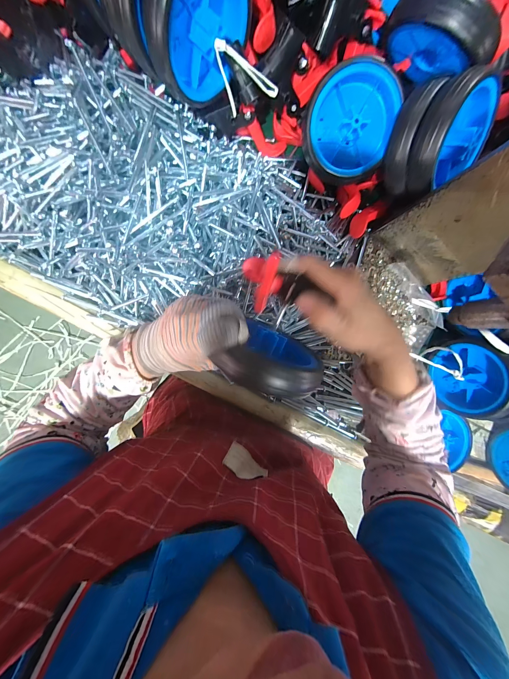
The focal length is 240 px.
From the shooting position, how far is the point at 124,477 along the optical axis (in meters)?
0.24

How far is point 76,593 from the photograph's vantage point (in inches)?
5.74

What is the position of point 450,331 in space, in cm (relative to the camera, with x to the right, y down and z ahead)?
(37.0, -1.5, 45.2)

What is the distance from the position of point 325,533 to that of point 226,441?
0.484 ft

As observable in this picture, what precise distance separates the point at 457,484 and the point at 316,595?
19.39 inches

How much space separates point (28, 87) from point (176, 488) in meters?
0.50

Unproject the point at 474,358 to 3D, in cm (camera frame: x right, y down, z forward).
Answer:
(37.1, 3.2, 40.6)

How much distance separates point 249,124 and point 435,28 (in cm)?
23.7

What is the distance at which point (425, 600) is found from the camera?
0.597ft

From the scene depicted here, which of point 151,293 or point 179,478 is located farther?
point 151,293

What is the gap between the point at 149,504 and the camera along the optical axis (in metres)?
0.21

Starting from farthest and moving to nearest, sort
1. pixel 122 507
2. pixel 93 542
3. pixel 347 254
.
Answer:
pixel 347 254 > pixel 122 507 > pixel 93 542

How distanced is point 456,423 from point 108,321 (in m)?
0.65

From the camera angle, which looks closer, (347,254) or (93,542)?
(93,542)

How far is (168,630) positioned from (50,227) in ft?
1.44

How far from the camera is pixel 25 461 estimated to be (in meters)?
0.24

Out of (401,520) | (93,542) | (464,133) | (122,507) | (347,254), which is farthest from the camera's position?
(347,254)

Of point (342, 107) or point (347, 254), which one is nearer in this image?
point (342, 107)

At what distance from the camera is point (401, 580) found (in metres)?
0.20

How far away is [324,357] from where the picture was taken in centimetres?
44.6

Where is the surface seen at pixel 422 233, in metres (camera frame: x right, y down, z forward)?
(0.252, -0.159, 0.360)

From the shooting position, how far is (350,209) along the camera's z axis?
390mm

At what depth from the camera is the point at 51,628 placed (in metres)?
0.13
